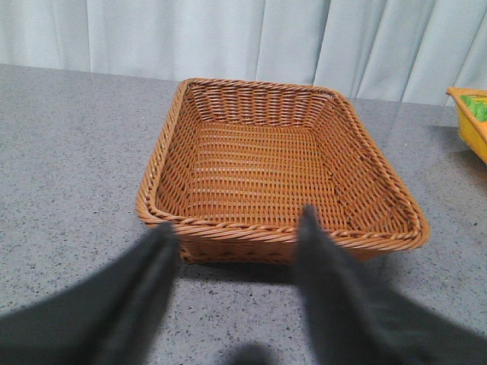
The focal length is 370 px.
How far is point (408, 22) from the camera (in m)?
0.69
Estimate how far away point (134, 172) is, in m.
0.45
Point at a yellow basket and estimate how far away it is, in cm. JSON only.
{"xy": [472, 131], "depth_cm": 53.0}
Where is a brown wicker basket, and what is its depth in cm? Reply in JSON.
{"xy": [249, 151], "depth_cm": 50.2}
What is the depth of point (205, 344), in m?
0.27
